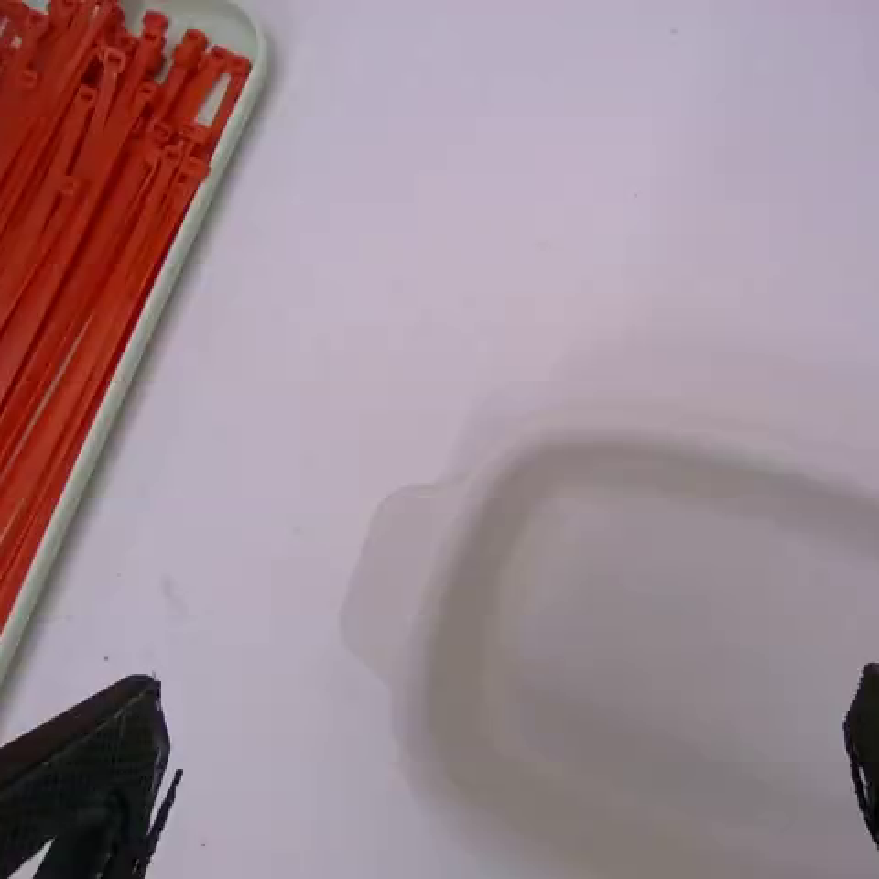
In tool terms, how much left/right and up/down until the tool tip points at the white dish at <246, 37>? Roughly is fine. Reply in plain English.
I'd say 0.12 meters left and 0.10 meters up.
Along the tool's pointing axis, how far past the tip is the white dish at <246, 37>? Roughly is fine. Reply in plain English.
About 0.30 meters.
